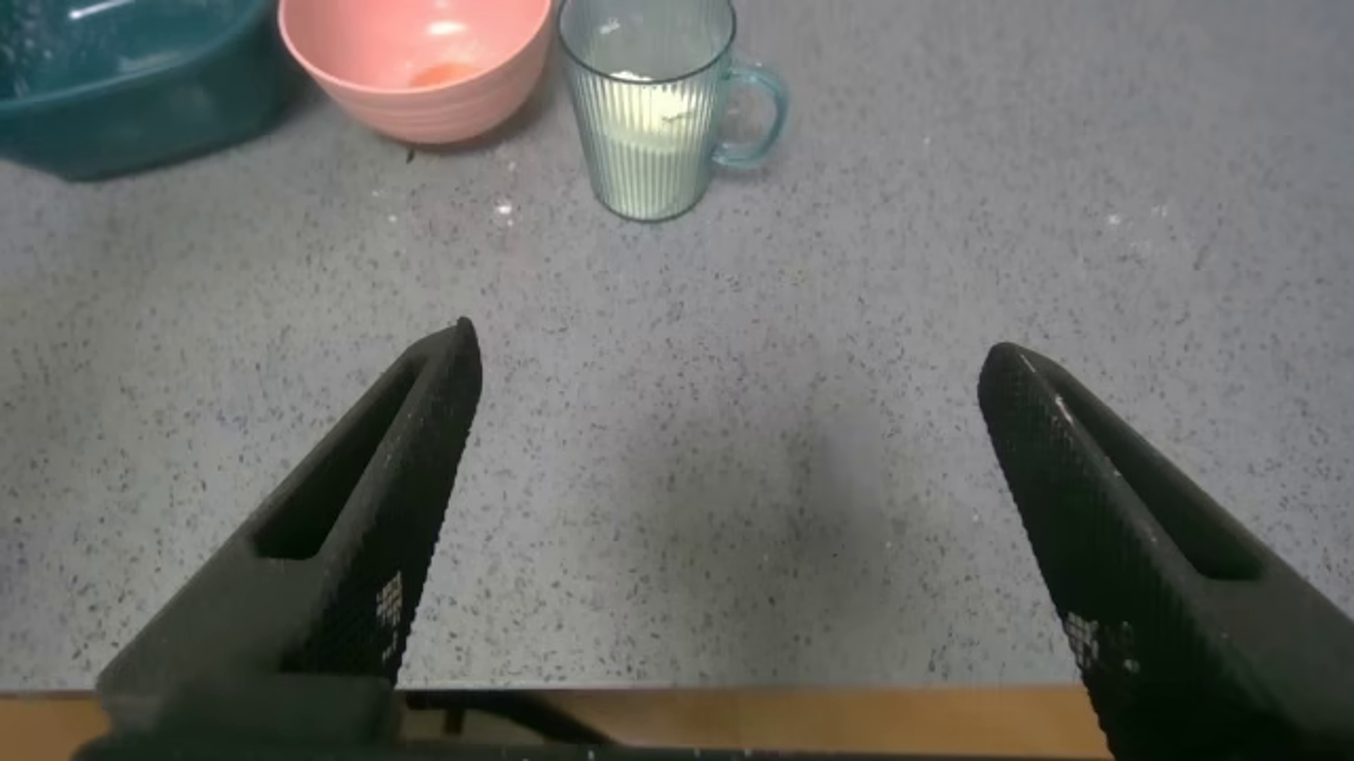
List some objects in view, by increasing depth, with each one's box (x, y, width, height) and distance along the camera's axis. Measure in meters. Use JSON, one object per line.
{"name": "clear glass mug", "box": [559, 0, 228, 222], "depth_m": 0.302}
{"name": "teal plastic container", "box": [0, 0, 303, 180], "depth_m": 0.329}
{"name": "pink bowl", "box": [279, 0, 273, 144], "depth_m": 0.440}

